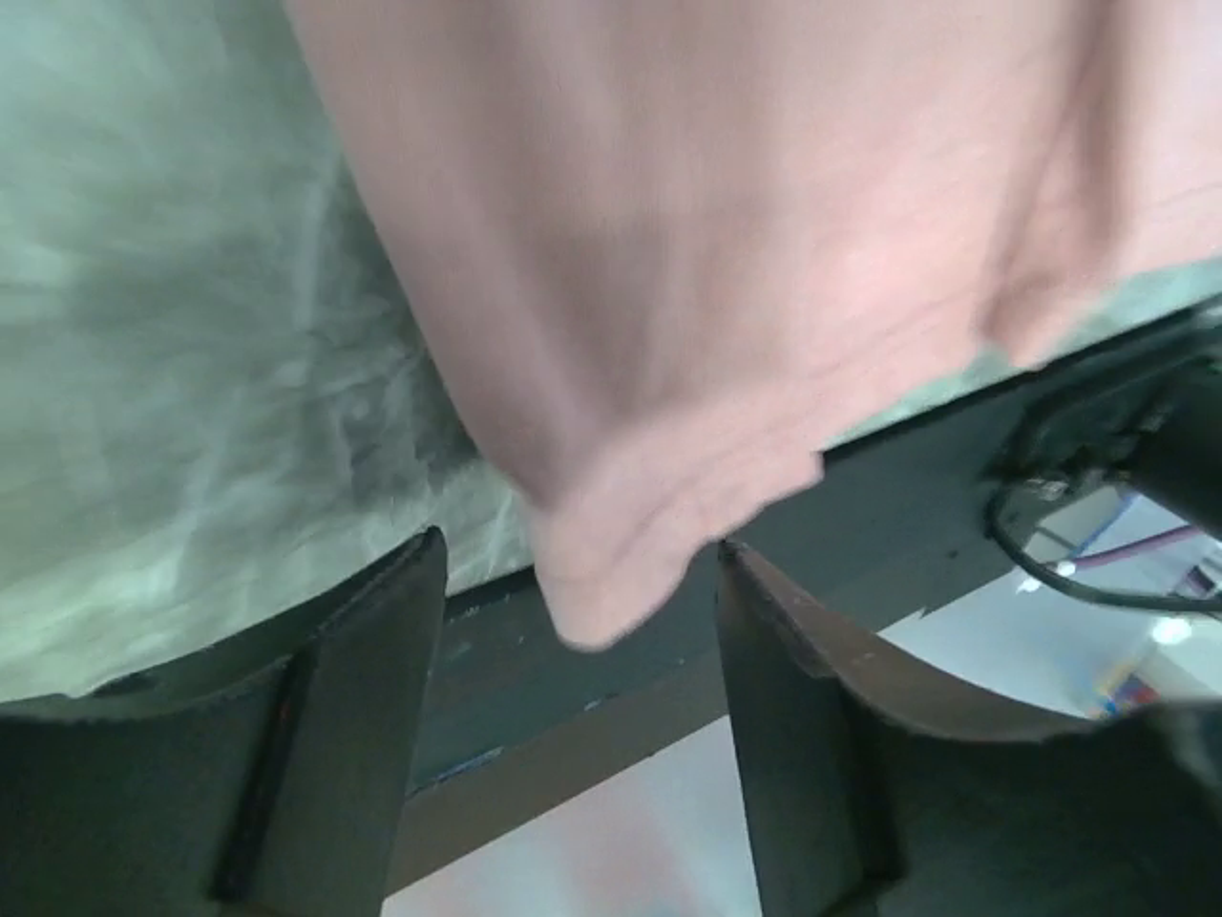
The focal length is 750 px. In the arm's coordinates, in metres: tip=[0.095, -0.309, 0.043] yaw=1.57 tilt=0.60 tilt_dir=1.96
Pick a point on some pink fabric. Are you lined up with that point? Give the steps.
Pink fabric: pixel (690, 230)
Spot straight below the gripper: (510, 469)
Gap right in the picture ≈ 0.048 m
Gap up in the picture ≈ 0.046 m
Picture right, in the arm's axes = (cos(yaw), sin(yaw)) = (cos(1.57), sin(1.57)) = (0.001, 1.000)
Picture up, in the arm's axes = (-sin(yaw), cos(yaw)) = (-1.000, 0.001)
Move = gap right × picture right + gap up × picture up = 0.048 × (0.001, 1.000) + 0.046 × (-1.000, 0.001) = (-0.046, 0.048) m
Goal = tip + move = (0.095, -0.309) + (-0.046, 0.048) = (0.049, -0.261) m
Length of the move = √((-0.046)² + 0.048²) = 0.066 m
Lined up (within 0.02 m)? 0.066 ≥ 0.02, so no
